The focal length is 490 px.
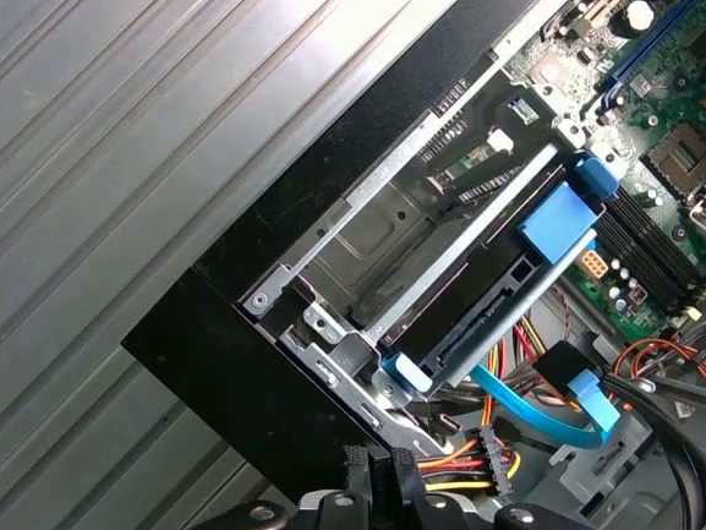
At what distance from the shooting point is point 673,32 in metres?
0.350

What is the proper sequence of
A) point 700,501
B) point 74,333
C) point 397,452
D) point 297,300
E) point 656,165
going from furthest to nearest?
point 656,165, point 74,333, point 700,501, point 297,300, point 397,452

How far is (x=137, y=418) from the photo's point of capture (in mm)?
325

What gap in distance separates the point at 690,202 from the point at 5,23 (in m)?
0.486

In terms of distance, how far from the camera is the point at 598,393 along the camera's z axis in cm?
15.6

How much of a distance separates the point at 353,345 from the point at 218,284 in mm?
57

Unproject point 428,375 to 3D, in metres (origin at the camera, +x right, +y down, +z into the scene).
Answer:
(0.030, 0.043, 0.190)

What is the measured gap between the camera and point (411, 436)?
0.561ft

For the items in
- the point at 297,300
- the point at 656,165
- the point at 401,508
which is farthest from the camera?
the point at 656,165

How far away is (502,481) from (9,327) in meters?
0.323

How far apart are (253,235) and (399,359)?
2.70 inches

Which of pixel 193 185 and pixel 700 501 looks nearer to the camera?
pixel 700 501

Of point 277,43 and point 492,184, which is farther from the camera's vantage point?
point 277,43

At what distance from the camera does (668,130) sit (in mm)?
350

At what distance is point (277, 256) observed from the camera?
0.530 ft

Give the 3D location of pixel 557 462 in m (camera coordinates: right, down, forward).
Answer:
(0.128, 0.123, 0.299)

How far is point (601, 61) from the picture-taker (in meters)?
0.344

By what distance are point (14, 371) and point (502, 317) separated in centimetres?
31.8

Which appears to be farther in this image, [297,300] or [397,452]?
[297,300]

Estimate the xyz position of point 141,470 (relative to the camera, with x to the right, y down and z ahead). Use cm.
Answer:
(-14.6, 14.2, 32.5)

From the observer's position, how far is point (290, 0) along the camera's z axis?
341 mm

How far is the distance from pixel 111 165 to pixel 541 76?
0.301 metres

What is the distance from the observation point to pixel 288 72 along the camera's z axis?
341mm
